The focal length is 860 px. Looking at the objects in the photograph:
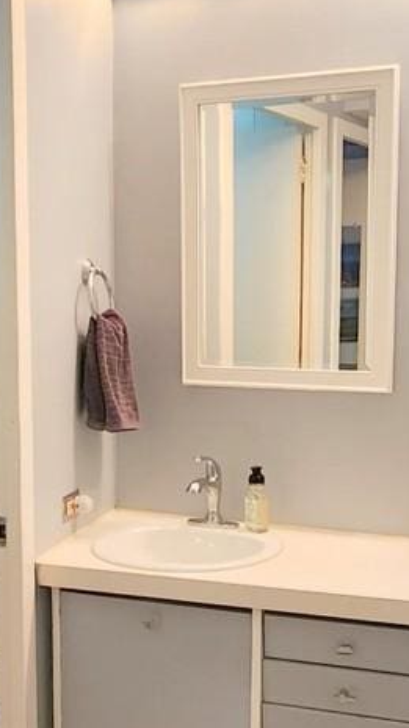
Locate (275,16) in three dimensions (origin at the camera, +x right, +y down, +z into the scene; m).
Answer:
(0.18, -0.88, 2.30)

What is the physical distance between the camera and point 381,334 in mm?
2197

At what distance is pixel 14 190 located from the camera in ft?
6.19

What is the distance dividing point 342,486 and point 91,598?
725 mm

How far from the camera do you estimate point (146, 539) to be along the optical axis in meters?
2.25

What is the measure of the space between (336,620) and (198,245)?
3.53 feet

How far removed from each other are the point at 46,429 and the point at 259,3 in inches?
48.0

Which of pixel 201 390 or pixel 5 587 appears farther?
pixel 201 390

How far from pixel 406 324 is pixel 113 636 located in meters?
1.06

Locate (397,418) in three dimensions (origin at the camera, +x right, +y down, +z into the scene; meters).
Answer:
(0.50, 0.15, 2.21)

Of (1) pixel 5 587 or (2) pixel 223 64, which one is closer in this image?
(1) pixel 5 587

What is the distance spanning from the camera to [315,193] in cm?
226

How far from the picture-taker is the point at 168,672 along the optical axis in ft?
6.34

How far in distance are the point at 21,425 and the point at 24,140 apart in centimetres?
61

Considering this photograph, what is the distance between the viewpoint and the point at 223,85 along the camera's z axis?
2326 millimetres

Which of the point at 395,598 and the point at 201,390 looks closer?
the point at 395,598

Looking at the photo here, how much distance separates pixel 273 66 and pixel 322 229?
17.3 inches

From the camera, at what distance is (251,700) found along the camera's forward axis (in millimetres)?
1862

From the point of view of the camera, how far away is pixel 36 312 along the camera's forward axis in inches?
78.4

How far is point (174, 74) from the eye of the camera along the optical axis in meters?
2.39

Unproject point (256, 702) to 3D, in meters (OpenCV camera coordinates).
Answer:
(0.12, 0.76, 1.86)
